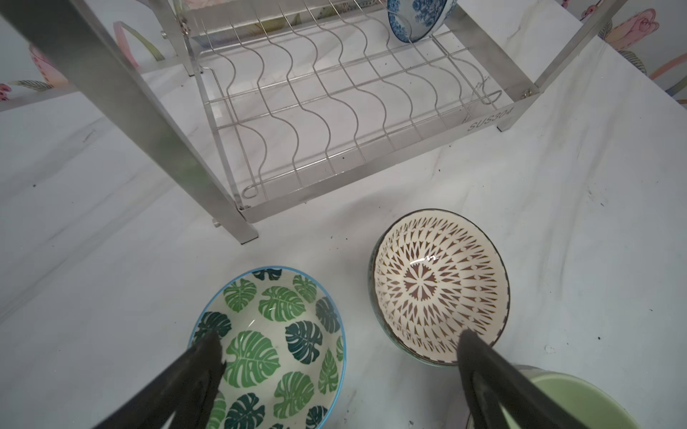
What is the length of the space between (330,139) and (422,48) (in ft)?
0.774

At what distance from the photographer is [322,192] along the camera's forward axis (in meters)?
0.250

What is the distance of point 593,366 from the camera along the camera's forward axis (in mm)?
244

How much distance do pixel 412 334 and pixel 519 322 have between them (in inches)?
5.58

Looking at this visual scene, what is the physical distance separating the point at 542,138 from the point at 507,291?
26.8cm

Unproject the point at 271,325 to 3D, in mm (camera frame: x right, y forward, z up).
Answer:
(-67, 234, -106)

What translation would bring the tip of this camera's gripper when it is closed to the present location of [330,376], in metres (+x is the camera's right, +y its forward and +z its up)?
(-0.007, 0.097, -0.074)

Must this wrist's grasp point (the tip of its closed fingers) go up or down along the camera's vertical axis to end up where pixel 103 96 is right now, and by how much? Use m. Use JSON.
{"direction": "up", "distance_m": 0.094}

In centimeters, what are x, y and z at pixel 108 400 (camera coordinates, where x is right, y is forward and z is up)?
(-20.6, 21.5, -16.1)

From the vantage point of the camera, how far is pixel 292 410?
0.195m

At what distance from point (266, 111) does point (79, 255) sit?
0.847 feet

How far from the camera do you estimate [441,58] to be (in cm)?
39.3

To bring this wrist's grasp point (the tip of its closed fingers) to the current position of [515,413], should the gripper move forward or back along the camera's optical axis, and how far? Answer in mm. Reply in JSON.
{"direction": "back", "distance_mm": 29}

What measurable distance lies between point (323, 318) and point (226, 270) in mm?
120

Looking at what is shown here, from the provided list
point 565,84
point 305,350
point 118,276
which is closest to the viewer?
point 305,350

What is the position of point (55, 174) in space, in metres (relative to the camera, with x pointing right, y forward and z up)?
(-0.345, 0.291, 0.039)

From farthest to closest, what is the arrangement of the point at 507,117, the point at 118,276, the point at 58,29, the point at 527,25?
the point at 527,25 > the point at 507,117 > the point at 118,276 > the point at 58,29

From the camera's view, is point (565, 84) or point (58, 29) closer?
point (58, 29)

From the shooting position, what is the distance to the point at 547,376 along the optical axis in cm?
15.6

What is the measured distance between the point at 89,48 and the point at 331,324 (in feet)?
0.671

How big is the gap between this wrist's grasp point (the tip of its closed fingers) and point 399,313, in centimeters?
14.5

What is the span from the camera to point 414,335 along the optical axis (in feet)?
0.676

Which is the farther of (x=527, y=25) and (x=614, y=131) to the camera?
(x=527, y=25)

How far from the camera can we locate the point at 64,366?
222 millimetres

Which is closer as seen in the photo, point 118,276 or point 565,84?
point 118,276

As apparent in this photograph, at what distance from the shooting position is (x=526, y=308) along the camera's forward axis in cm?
26.2

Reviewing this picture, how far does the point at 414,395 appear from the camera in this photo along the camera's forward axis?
0.228 meters
